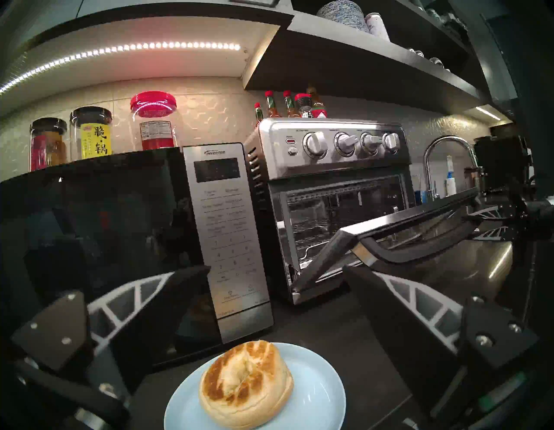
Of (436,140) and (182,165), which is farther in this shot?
(436,140)

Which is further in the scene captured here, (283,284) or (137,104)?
(137,104)

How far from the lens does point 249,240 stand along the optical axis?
0.311m

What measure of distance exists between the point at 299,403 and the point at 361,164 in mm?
401

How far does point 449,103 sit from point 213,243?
1.545m

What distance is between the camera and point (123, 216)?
0.804ft

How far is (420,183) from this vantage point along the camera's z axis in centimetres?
112.1

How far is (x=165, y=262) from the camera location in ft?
0.870

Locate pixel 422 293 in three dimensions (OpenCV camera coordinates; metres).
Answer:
(0.053, 0.029, 0.070)

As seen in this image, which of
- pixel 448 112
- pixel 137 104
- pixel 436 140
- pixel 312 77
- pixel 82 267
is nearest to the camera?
pixel 82 267

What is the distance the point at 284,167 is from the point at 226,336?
0.911ft

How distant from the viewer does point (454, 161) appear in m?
1.271

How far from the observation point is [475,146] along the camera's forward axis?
1.212 meters

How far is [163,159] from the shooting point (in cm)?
26.4

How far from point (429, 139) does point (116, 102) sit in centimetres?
156.1

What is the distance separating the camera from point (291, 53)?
0.550 m

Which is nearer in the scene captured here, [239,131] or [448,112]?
[239,131]

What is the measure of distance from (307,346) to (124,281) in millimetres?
261

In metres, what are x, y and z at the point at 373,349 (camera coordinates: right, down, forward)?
(0.127, 0.177, 0.250)

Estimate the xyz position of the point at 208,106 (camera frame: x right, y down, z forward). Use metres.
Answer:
(-0.221, -0.351, 0.664)

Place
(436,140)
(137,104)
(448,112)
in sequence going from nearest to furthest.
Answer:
(137,104)
(436,140)
(448,112)

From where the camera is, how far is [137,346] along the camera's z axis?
0.206 feet

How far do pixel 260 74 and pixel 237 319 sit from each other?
2.246 feet
